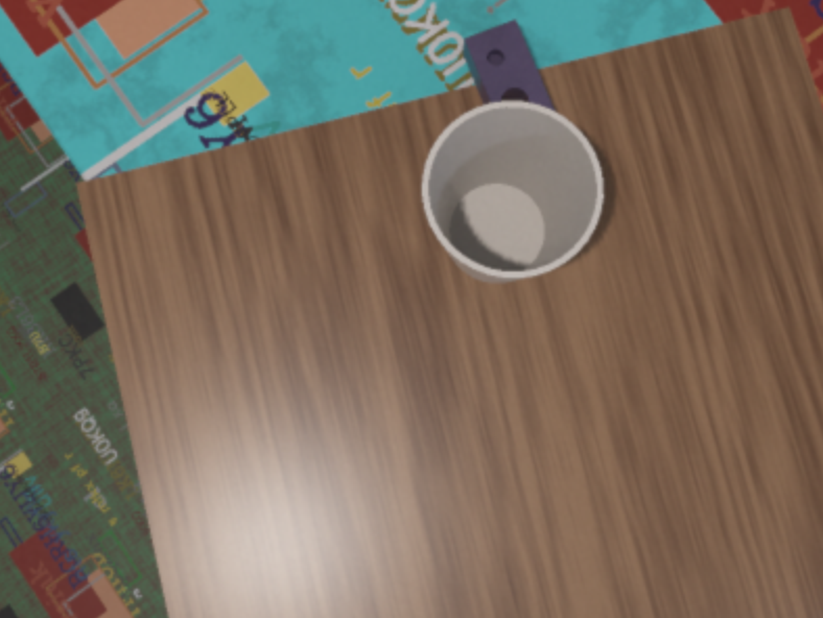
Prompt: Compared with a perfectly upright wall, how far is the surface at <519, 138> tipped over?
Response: 7°

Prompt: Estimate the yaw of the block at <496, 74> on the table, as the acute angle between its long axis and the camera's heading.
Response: 17°

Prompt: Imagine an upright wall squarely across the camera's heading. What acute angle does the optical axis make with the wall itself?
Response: 7°

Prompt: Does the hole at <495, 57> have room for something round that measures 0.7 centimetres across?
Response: yes

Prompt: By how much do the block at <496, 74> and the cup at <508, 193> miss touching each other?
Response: 2.0 centimetres

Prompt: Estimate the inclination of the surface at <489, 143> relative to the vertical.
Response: 7°

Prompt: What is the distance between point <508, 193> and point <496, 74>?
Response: 7.0 centimetres

